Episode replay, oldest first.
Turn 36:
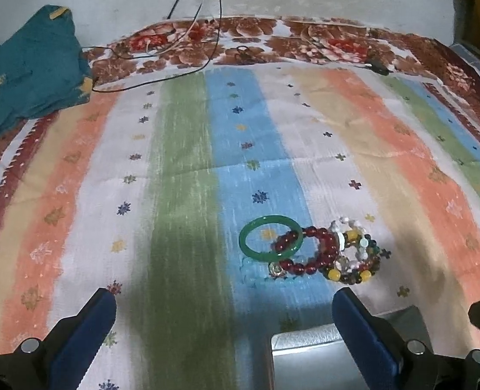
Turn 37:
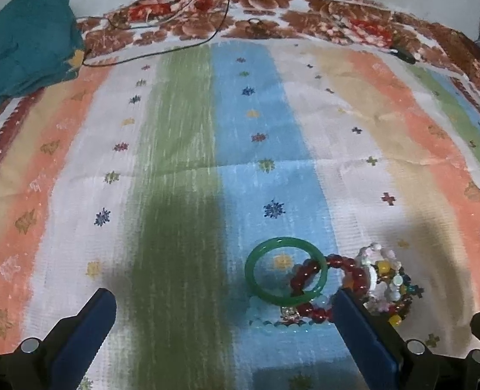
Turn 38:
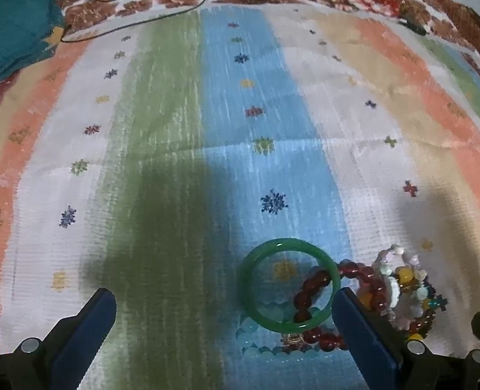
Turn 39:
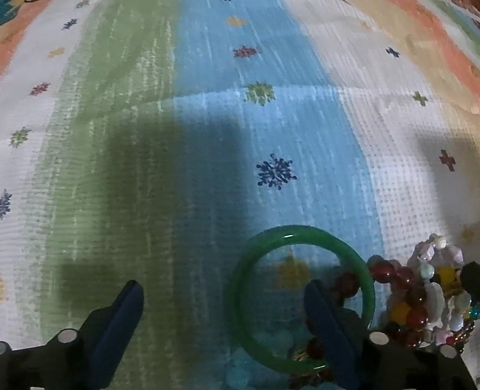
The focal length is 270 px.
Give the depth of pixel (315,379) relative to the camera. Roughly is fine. 11 cm.
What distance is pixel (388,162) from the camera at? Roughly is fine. 16 cm.
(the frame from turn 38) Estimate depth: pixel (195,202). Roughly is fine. 22 cm.
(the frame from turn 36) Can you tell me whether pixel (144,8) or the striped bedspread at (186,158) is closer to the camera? The striped bedspread at (186,158).
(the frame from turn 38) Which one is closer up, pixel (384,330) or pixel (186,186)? Pixel (384,330).
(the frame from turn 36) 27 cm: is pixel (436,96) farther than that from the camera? Yes.
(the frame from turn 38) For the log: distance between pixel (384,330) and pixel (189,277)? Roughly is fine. 15 cm.
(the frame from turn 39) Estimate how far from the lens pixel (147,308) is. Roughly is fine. 12 cm.
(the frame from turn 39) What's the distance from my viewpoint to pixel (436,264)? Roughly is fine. 13 cm.
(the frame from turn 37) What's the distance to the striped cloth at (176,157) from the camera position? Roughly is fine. 32 cm.
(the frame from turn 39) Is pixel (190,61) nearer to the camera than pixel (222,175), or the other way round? Pixel (222,175).
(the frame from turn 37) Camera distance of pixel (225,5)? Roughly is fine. 67 cm.
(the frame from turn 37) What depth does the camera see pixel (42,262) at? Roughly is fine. 23 cm.
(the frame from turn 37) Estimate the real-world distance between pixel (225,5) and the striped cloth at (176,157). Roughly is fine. 65 cm.
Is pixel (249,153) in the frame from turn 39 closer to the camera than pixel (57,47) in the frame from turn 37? Yes.
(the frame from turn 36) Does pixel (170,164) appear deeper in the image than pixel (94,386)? Yes.
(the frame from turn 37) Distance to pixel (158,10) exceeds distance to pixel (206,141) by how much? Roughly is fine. 31 cm.
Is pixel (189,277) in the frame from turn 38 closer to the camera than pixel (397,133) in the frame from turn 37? Yes.
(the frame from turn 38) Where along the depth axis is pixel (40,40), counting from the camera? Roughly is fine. 41 cm.
